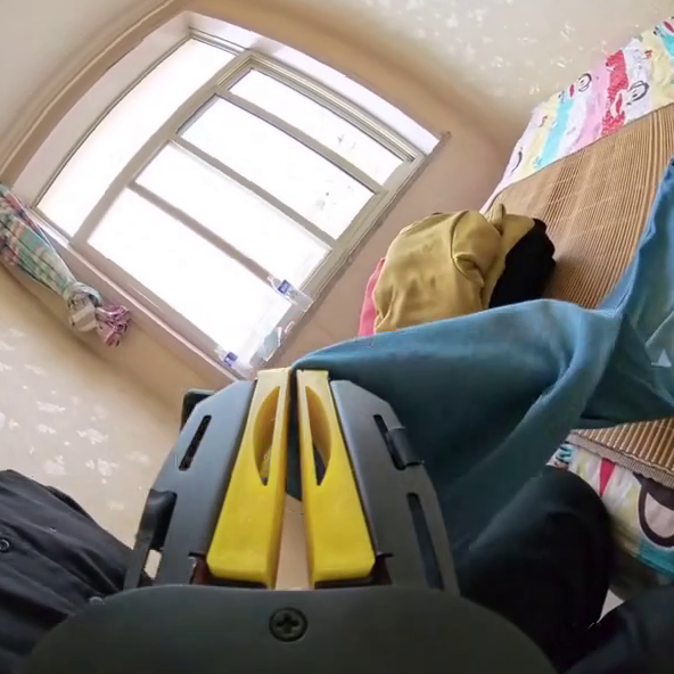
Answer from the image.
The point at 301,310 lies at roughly 1.52 metres from the camera.
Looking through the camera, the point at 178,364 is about 1.38 metres away.
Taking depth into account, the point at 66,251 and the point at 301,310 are 1.31 metres apart.
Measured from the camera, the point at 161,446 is 1.04 metres away.
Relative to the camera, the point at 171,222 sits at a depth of 1.55 metres.
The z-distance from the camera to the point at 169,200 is 1.55 metres.
